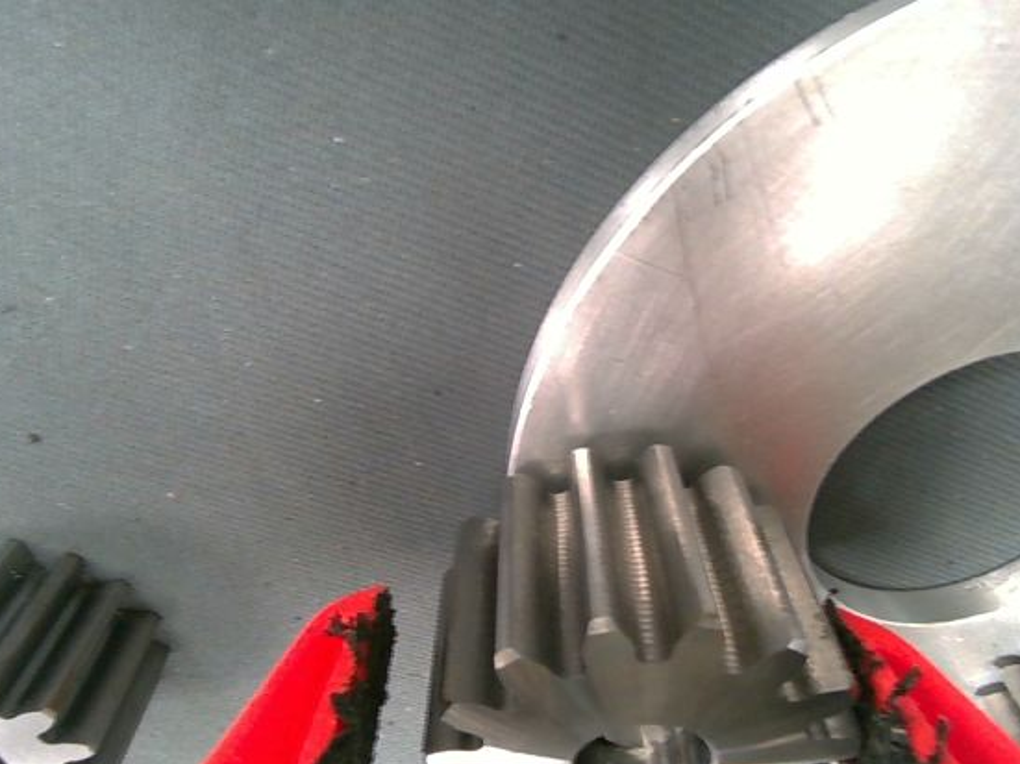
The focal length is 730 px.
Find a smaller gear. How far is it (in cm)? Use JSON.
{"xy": [45, 670], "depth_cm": 10.6}
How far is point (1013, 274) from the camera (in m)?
0.087
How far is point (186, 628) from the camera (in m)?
0.127
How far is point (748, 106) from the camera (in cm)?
7.7
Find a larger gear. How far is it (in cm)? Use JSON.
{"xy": [641, 679], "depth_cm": 7.2}
